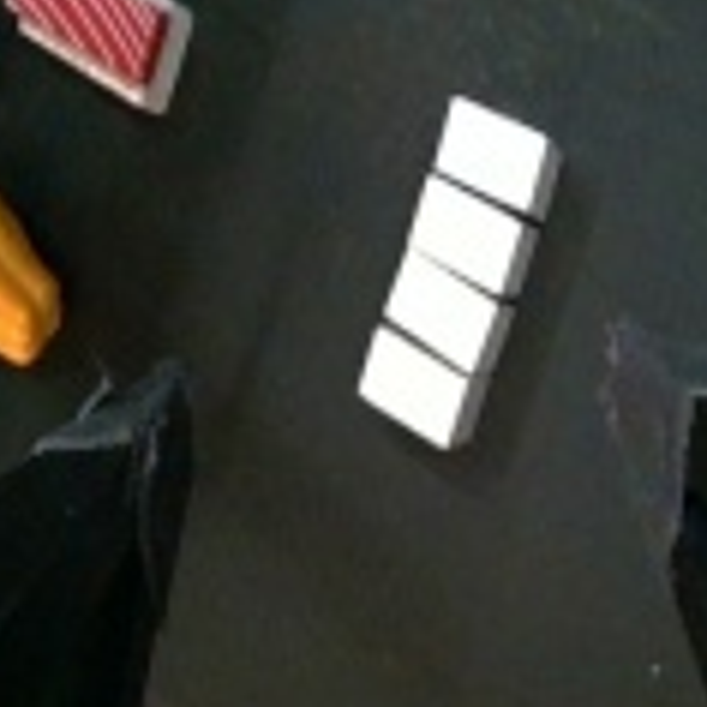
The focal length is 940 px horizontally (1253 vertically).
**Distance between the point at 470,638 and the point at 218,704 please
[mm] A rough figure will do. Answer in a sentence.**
The segment joining the point at 470,638 and the point at 218,704 has a length of 133 millimetres.

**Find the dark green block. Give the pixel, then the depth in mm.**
I can't see the dark green block here.

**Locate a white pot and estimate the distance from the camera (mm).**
I can't find the white pot in this picture.

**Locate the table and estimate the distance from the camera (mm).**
308,122, 440 millimetres

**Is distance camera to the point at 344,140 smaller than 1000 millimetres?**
yes

